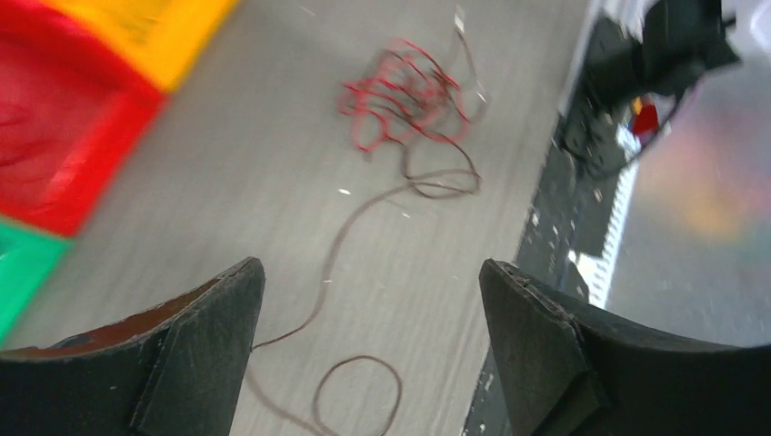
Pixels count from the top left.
- One statement says the yellow bin at x=156, y=32 is right of the image centre; another says it is left. Which should be rejected, the first or the second? Format: JSON
- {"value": "the first"}
- Is it false that the red bin at x=81, y=104 sits right of the photo's centre? Format: JSON
- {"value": "yes"}
- Sweeping sideways from the photo's centre, which direction gets you to the edge without ever passing the red bin at x=81, y=104, left or right? Format: JSON
- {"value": "right"}
